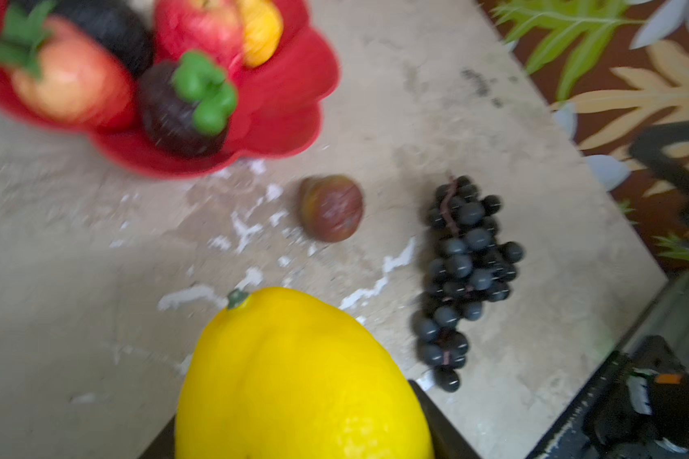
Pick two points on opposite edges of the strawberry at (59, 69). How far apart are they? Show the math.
Physical span ≈ 5.0 cm
Opposite edges: (27, 106), (89, 37)
Apparent span = √((89 − 27)² + (106 − 37)²) = 93 px
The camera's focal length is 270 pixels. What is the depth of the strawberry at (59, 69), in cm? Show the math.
Distance from the camera = focal length × physical span ÷ apparent span = 270 × 5.0 ÷ 93 = 14.5 cm
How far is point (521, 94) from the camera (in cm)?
46.0
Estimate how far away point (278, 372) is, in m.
0.060
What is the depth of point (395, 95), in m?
0.347
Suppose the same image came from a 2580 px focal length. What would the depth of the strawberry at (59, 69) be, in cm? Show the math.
Distance from the camera = focal length × physical span ÷ apparent span = 2580 × 5.0 ÷ 93 = 138.7 cm
